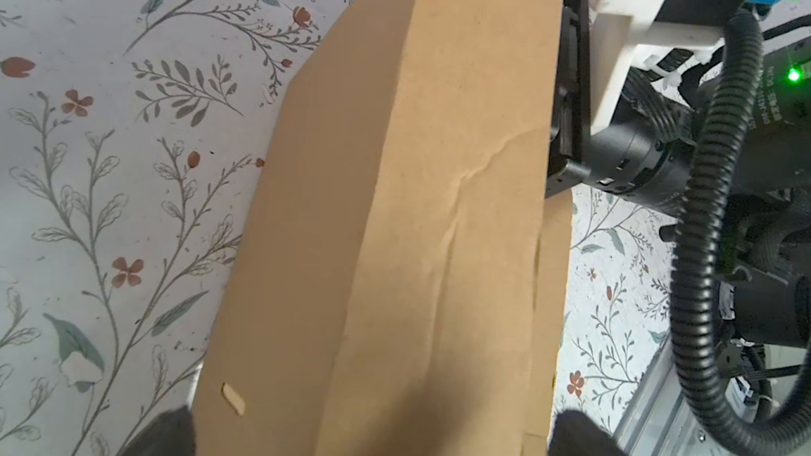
The cardboard @ x=376, y=348: still ahead of the fingertips after they advance 0.7 centimeters in the direction they face? (Y/N)
Y
what correction lines the end effector up with the cardboard @ x=376, y=348? horizontal and vertical
Use centimeters. Use a full sentence.
Lining up the fingers on the cardboard @ x=376, y=348 means moving them 0.1 centimeters left and 0.4 centimeters up.
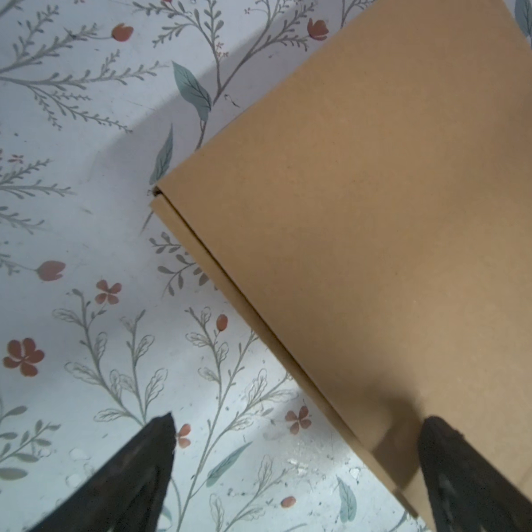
The tan-brown cardboard paper box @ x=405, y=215: still ahead of the fingertips after they advance 10 centimeters in the direction they face? (Y/N)
N
what correction lines the end effector up with the tan-brown cardboard paper box? horizontal and vertical
Use centimeters. Use a full sentence.
Lining up the fingers on the tan-brown cardboard paper box means moving them 3.8 centimeters right and 5.4 centimeters up.
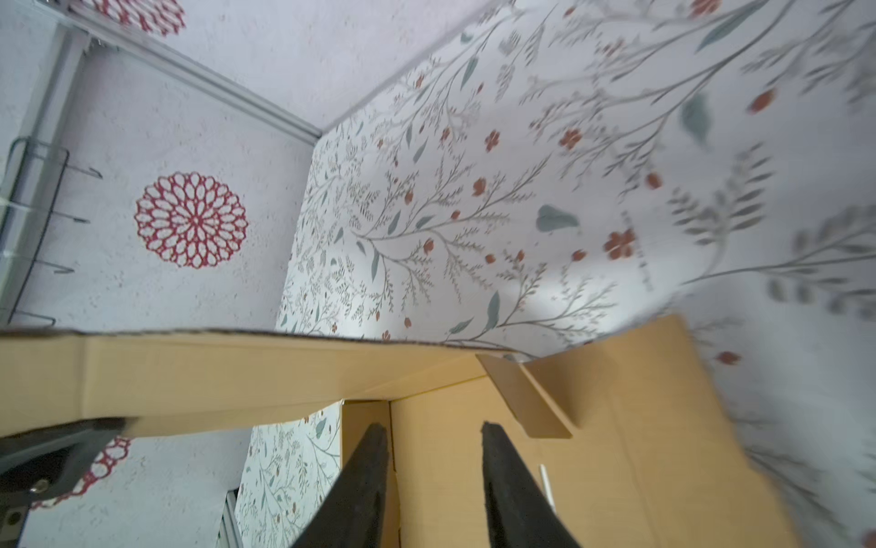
The box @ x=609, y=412: still ahead of the fingertips after they advance 3 centimeters in the direction they face? (Y/N)
Y
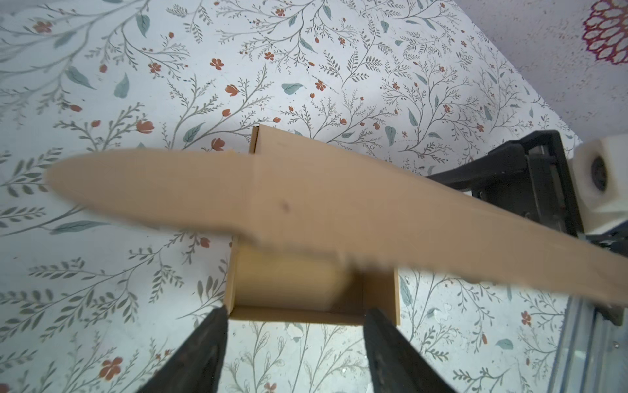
The box @ x=282, y=285: still ahead of the fingertips after they advance 5 centimeters in the direction they face? (Y/N)
Y
